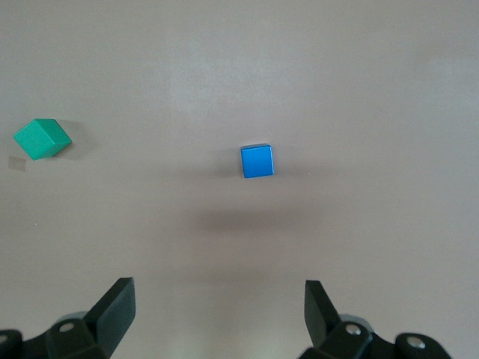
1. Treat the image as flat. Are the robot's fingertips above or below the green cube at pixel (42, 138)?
Below.
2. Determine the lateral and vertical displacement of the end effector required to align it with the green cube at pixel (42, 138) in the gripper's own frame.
0.305 meters left; 0.092 meters up.
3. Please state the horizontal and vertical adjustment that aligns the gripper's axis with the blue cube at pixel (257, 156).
0.040 meters right; 0.062 meters up.
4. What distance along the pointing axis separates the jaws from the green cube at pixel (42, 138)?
0.311 meters.
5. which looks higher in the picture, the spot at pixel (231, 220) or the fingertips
The spot at pixel (231, 220).
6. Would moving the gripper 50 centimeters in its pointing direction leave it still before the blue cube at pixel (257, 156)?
No.
